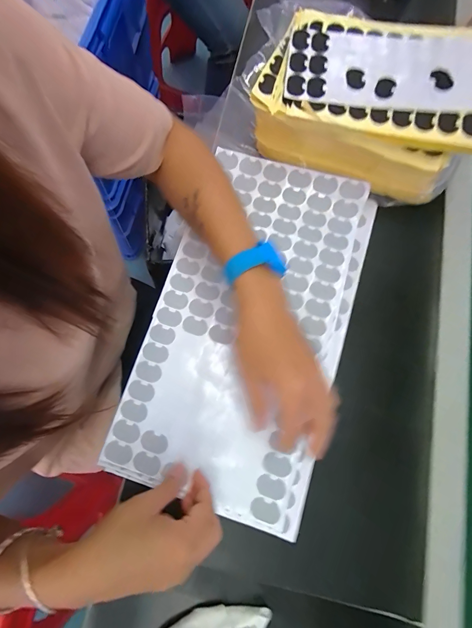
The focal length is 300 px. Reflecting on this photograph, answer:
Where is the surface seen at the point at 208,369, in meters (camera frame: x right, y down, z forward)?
(-0.033, 0.064, 0.337)

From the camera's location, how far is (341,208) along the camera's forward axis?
0.39 metres

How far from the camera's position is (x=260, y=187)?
40.2 centimetres

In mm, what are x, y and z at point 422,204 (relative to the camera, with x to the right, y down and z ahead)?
(225, -133, 400)

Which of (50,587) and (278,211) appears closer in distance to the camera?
(50,587)

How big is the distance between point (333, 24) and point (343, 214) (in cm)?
21.0

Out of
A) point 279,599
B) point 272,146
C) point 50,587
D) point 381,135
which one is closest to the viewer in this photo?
point 50,587

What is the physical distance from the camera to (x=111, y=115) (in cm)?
24.0

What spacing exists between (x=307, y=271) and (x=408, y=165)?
15.2cm

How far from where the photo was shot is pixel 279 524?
303 mm

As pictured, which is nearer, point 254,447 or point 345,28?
point 254,447

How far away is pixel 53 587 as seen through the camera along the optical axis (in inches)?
8.20

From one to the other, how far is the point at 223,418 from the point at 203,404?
1.03 inches

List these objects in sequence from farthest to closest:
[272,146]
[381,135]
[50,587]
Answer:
[272,146]
[381,135]
[50,587]

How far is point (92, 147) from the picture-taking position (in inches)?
9.48

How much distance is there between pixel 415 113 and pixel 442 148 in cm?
4.6

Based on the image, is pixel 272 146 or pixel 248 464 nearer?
pixel 248 464

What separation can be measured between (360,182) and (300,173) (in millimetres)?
72

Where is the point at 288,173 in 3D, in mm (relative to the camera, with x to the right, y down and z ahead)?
(63, -179, 398)

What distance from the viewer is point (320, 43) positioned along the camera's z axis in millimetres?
357

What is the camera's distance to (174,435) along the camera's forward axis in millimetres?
318

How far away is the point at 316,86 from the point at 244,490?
0.43 m

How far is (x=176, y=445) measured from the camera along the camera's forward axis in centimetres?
31.5
